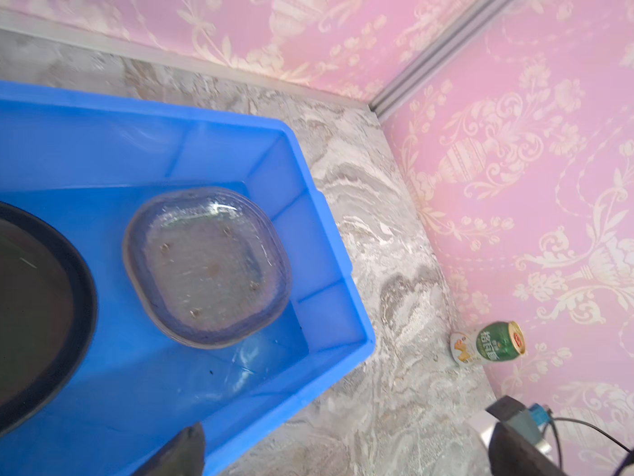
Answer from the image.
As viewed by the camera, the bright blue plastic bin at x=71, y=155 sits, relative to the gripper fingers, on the left.
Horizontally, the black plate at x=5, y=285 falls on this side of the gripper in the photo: left
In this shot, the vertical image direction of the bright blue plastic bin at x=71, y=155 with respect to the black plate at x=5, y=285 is up.
